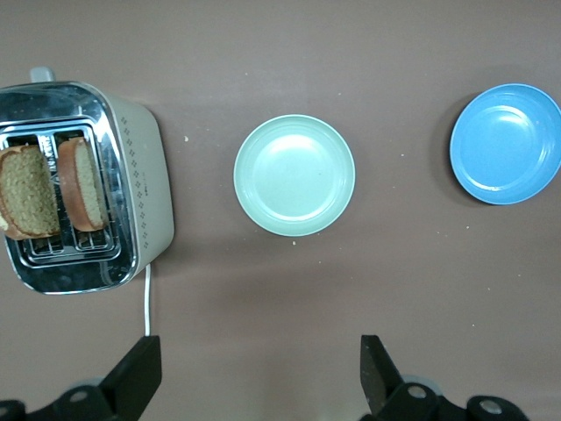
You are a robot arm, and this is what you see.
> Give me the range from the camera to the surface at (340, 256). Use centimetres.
60.6 cm.
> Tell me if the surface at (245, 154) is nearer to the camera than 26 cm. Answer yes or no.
No.
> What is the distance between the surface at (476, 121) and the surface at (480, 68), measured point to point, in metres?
0.086 m.
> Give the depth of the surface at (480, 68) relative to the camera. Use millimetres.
558 mm.
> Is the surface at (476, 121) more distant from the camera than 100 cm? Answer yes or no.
No.
